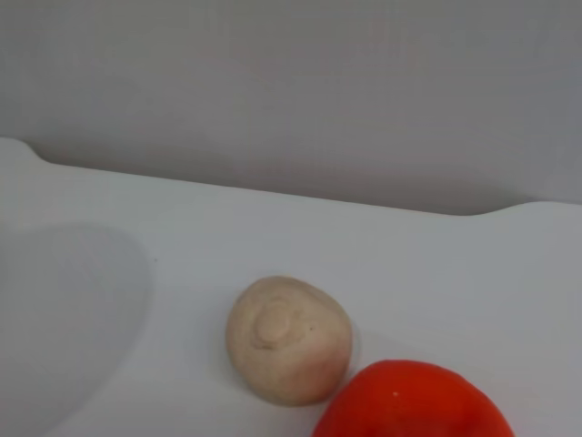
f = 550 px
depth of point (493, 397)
approx. 0.258 m
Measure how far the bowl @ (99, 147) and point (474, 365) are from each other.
bowl not visible
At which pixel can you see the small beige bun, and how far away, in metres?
(287, 339), 0.247 m
